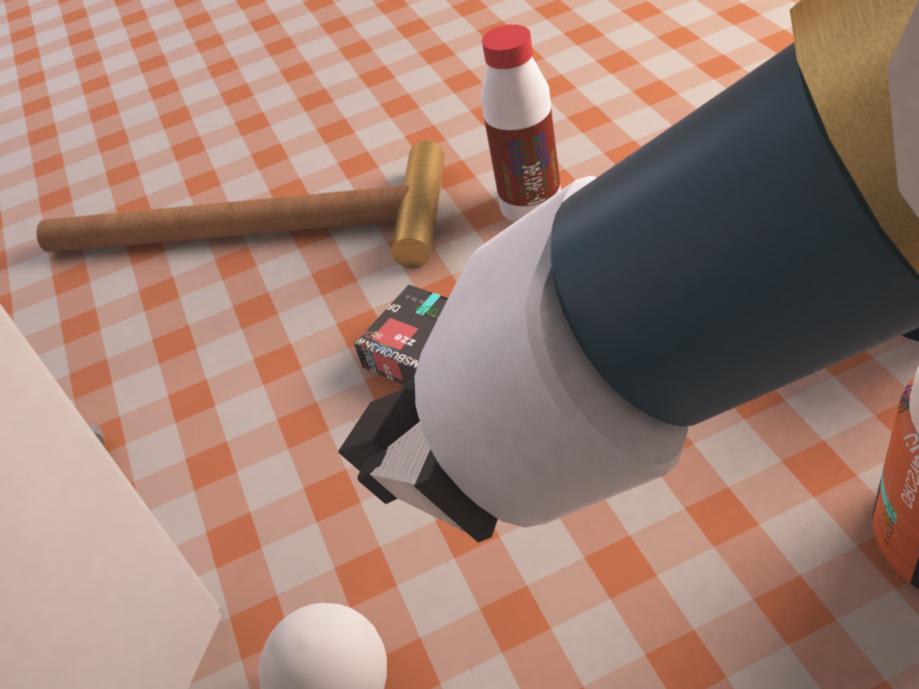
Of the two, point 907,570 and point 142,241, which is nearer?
point 907,570

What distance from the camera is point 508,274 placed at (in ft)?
0.77

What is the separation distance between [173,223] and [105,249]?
6.9 cm

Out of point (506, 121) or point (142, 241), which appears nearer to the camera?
point (506, 121)

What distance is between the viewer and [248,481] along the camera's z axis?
0.54 metres

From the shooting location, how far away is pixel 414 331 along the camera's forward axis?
22.46 inches

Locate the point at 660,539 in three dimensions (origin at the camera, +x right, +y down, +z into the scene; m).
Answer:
(0.100, 0.097, 0.472)

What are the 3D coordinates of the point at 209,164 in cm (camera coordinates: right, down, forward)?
(-20.4, -14.7, 77.9)

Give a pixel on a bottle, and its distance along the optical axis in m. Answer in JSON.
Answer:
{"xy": [518, 122], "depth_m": 0.599}

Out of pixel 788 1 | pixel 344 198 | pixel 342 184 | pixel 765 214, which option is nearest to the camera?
pixel 765 214

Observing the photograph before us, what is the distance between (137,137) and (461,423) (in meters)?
0.70

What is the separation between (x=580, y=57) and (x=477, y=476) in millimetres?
635

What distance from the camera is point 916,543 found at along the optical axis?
40.9cm

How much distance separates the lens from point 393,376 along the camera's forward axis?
573 millimetres

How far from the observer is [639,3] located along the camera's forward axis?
837 mm

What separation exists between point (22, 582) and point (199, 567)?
163 millimetres

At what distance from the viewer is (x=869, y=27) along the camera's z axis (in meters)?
0.16

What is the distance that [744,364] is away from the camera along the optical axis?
20.2 centimetres
